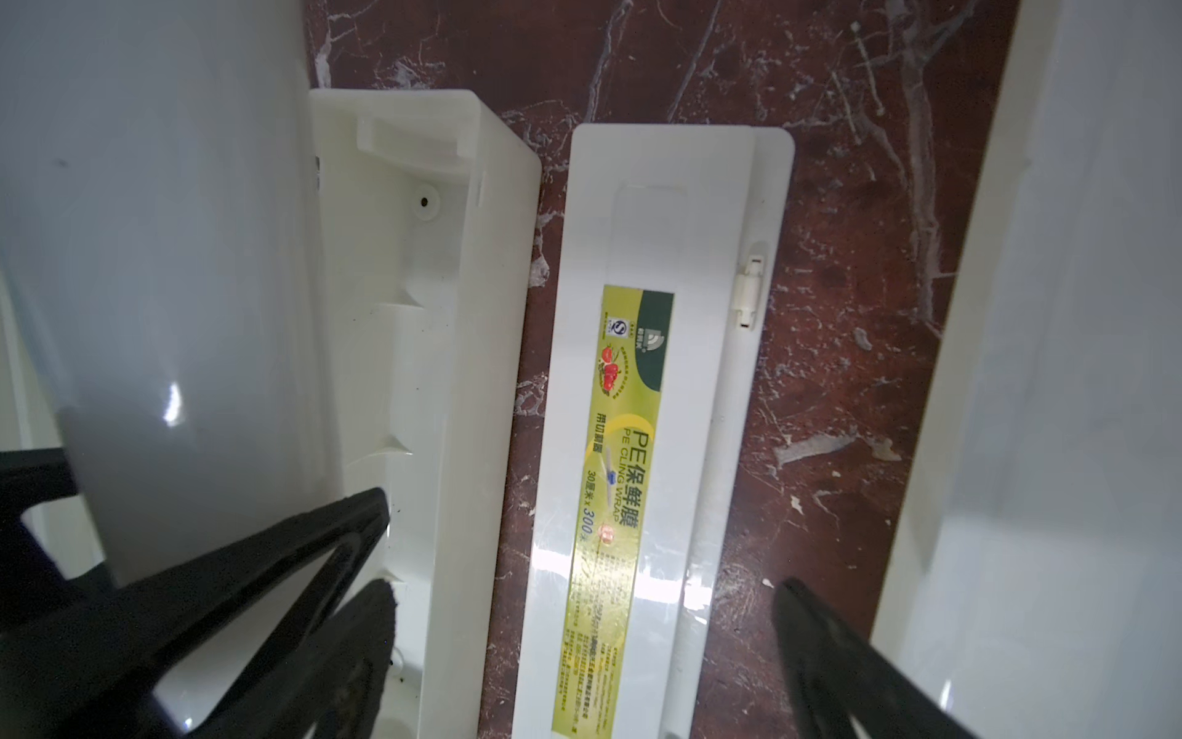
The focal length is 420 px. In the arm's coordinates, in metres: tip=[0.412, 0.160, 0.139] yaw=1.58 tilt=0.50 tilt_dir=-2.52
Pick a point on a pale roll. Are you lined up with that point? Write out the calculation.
Pale roll: pixel (185, 271)
Going straight down, the gripper lands at: (646, 473)
Error right in the picture ≈ -0.084 m
Error up in the picture ≈ 0.069 m
Picture right, in the arm's axes = (cos(yaw), sin(yaw)) = (cos(1.58), sin(1.58)) = (-0.009, 1.000)
Picture up, in the arm's axes = (-sin(yaw), cos(yaw)) = (-1.000, -0.009)
Move = error right × picture right + error up × picture up = -0.084 × (-0.009, 1.000) + 0.069 × (-1.000, -0.009) = (-0.068, -0.085) m
Goal = tip + move = (0.412, 0.160) + (-0.068, -0.085) = (0.344, 0.075) m
Distance to move = √((-0.068)² + (-0.085)²) = 0.109 m
Lined up (within 0.02 m)? 0.109 ≥ 0.02, so no
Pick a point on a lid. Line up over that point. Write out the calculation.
Lid: pixel (644, 409)
Going straight down, the gripper lands at: (646, 473)
Error right in the picture ≈ -0.001 m
Error up in the picture ≈ 0.027 m
Picture right, in the arm's axes = (cos(yaw), sin(yaw)) = (cos(1.58), sin(1.58)) = (-0.009, 1.000)
Picture up, in the arm's axes = (-sin(yaw), cos(yaw)) = (-1.000, -0.009)
Move = error right × picture right + error up × picture up = -0.001 × (-0.009, 1.000) + 0.027 × (-1.000, -0.009) = (-0.027, -0.001) m
Goal = tip + move = (0.412, 0.160) + (-0.027, -0.001) = (0.385, 0.159) m
Distance to move = √((-0.027)² + (-0.001)²) = 0.027 m
Already lined up (within 0.02 m)? 0.027 ≥ 0.02, so no
